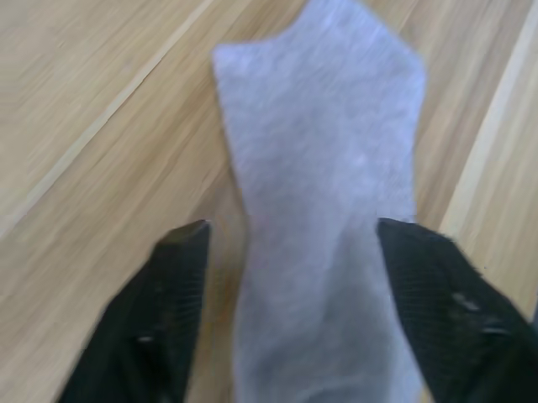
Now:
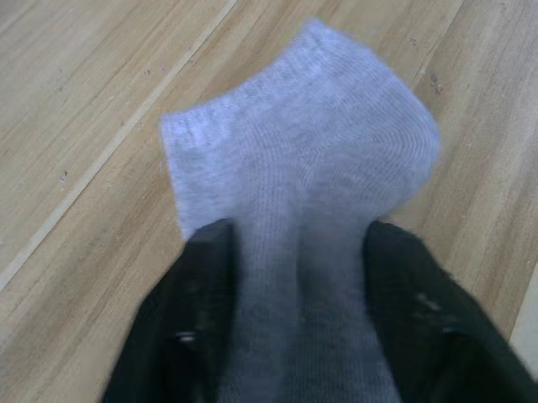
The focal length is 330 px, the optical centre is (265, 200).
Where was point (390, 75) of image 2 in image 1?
[386, 26]
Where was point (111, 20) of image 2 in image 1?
out of view
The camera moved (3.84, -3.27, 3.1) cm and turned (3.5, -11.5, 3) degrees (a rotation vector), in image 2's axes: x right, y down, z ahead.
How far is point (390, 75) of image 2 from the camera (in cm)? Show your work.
In image 1: (386, 26)
Lens distortion: small
Corrected for the turn = (386, 26) rotated by (-3.5, 11.5, -3) degrees = (453, 28)
Parallax in x = 453 - 390 = 63 px
Pixels from centre = 453 - 265 = 188 px
Depth = (focal length * move right - pixels from centre * move ahead) / parallax = (330 * 3.84 - 188 * 3.1) / 63 = (1267.2 - 582.8) / 63 = 684.4 / 63 = 10.9 cm
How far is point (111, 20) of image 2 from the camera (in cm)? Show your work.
In image 1: out of view, so can't triangulate
Depth by eye ≈ 15.1 cm
